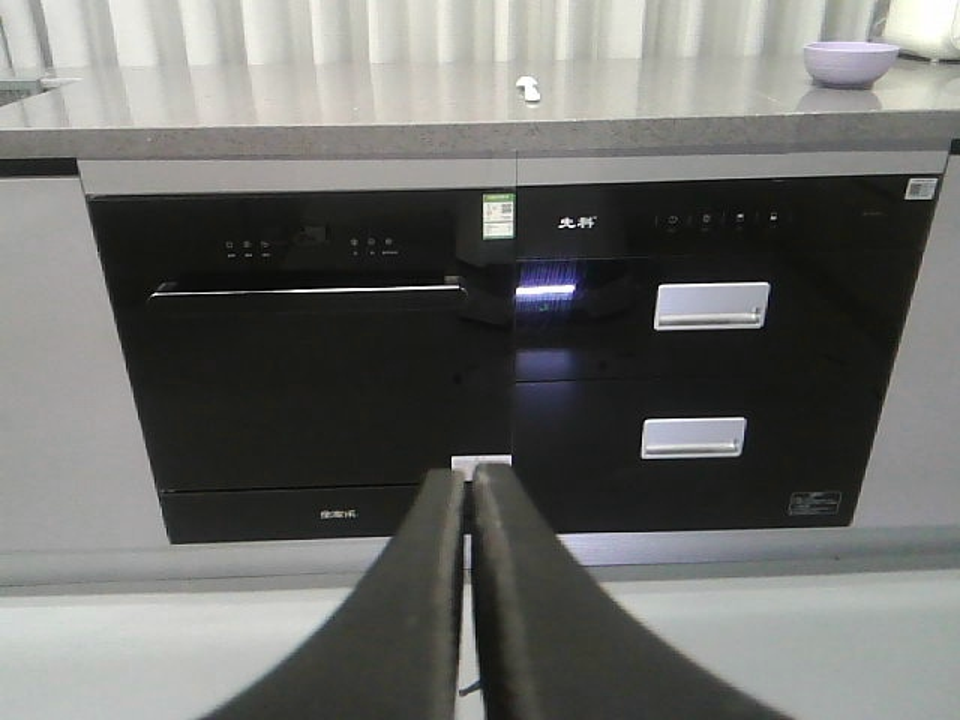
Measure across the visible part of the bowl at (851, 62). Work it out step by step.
Actual span ~ 6.2 cm
Edge pixels: (851, 42), (851, 87)
Apparent span = 87 - 42 = 45 px
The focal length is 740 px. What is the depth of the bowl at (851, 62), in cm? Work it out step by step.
Depth = focal length * actual span / apparent span = 740 * 6.2 / 45 = 102.0 cm
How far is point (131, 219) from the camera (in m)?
0.999
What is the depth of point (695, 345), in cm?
112.0
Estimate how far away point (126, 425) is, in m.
1.156
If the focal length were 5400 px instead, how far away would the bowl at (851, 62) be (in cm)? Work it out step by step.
Depth = focal length * actual span / apparent span = 5400 * 6.2 / 45 = 744.0 cm
